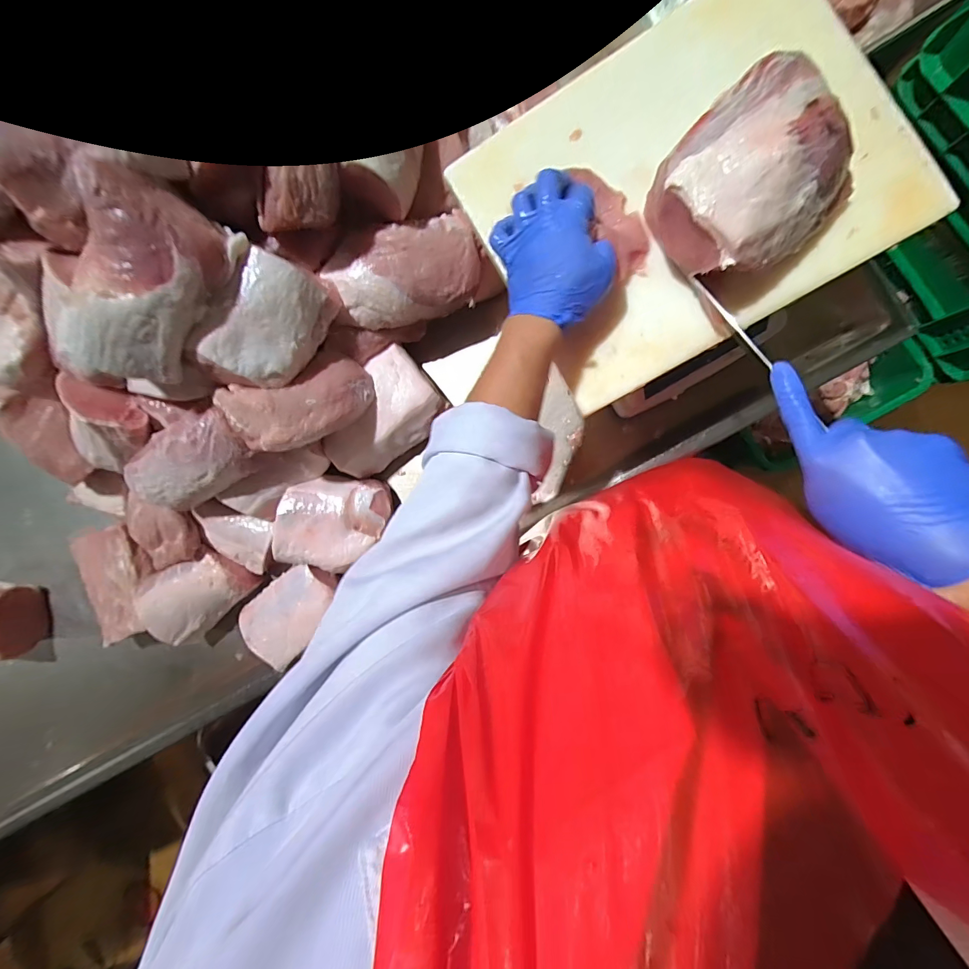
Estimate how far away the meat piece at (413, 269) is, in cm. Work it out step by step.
Edges: (319, 277), (478, 241)
Physical size ≈ 21.1 cm
Size in pixels = √((478 − 319)² + (277 − 241)²) = 163 px
Focal length ≈ 410 px
Distance from the camera = focal length × physical size ÷ size in pixels = 410 × 21.1 ÷ 163 = 53.1 cm
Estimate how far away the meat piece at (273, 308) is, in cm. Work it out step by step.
Edges: (302, 266), (226, 383)
Physical size ≈ 16.9 cm
Size in pixels = √((302 − 226)² + (383 − 266)²) = 140 px
Distance from the camera = focal length × physical size ÷ size in pixels = 410 × 16.9 ÷ 140 = 49.5 cm
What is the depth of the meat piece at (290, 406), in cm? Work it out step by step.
Edges: (231, 426), (371, 377)
Physical size ≈ 19.3 cm
Size in pixels = √((371 − 231)² + (426 − 377)²) = 148 px
Distance from the camera = focal length × physical size ÷ size in pixels = 410 × 19.3 ÷ 148 = 53.5 cm
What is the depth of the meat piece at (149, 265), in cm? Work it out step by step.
Edges: (123, 161), (123, 384)
Physical size ≈ 22.7 cm
Size in pixels = 384 − 161 = 223 px
Distance from the camera = focal length × physical size ÷ size in pixels = 410 × 22.7 ÷ 223 = 41.7 cm
